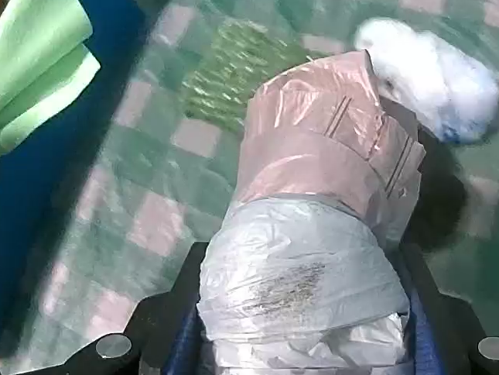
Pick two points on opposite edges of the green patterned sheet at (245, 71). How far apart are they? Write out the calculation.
Actual size ≈ 7.2 cm
Endpoints: (213, 124), (269, 35)
Size in the image = sqrt((269 - 213)^2 + (124 - 35)^2) = 105 px
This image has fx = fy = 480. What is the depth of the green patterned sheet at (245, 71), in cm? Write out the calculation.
Depth = focal length * actual size / size in the image = 480 * 7.2 / 105 = 32.9 cm
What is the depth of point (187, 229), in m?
0.283
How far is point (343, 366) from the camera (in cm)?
8.0
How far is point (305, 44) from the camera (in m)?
0.323
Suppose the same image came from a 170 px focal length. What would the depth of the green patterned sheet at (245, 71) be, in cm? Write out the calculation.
Depth = focal length * actual size / size in the image = 170 * 7.2 / 105 = 11.7 cm
